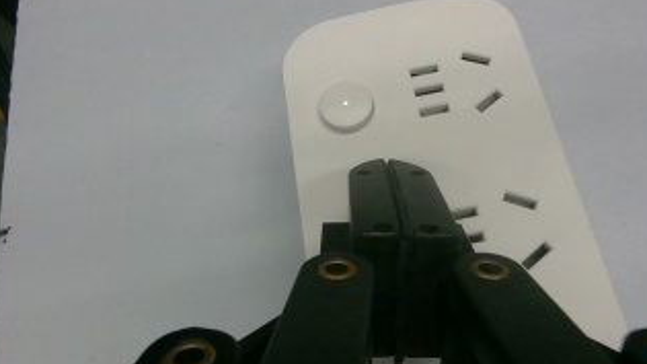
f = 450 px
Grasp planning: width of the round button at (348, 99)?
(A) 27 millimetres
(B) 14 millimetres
(B) 14 millimetres
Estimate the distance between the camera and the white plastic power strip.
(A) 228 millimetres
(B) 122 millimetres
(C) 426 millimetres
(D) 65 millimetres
(B) 122 millimetres
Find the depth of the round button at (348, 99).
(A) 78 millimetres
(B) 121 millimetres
(B) 121 millimetres
